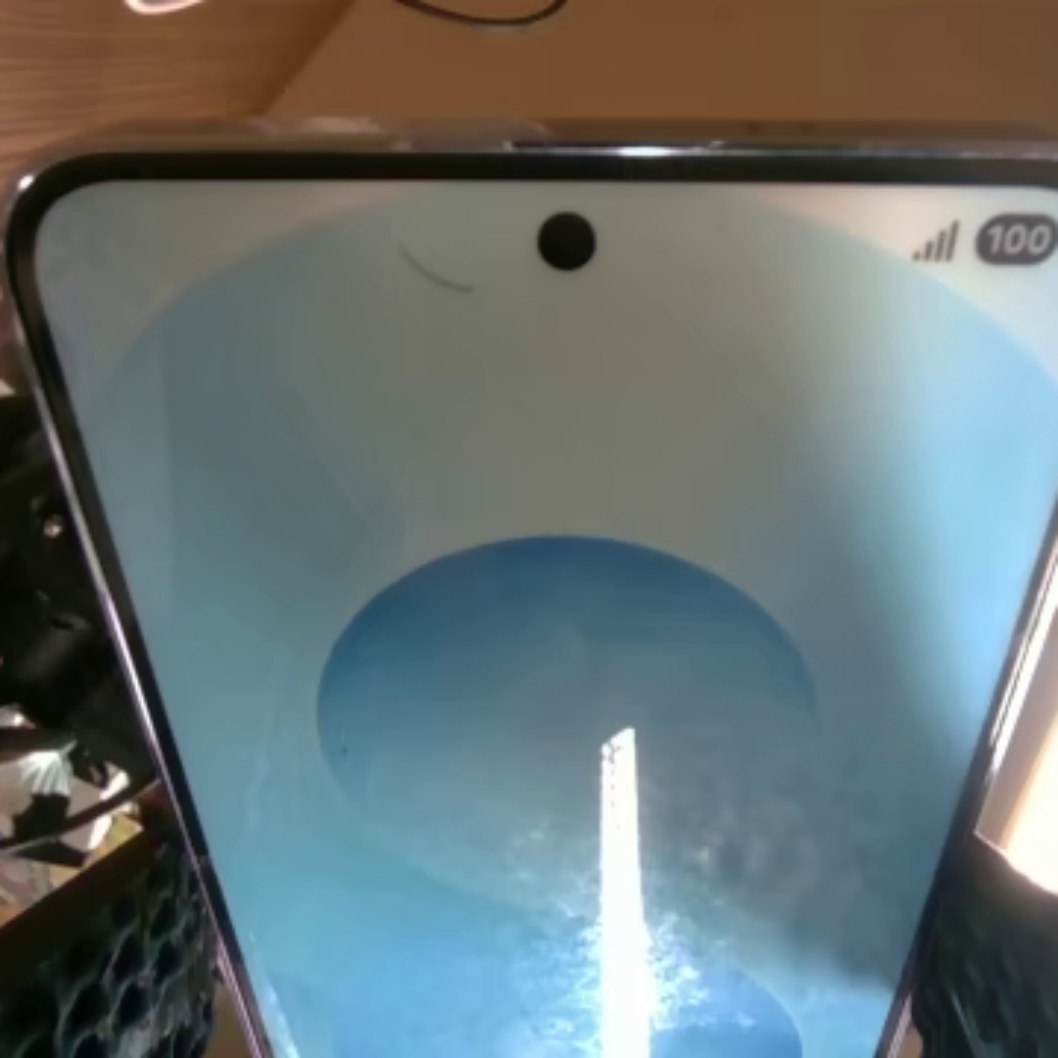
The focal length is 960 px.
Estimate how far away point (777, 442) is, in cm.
6.7
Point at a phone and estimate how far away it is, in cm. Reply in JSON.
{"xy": [583, 439], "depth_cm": 6.7}
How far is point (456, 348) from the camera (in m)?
0.06
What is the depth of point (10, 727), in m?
0.44
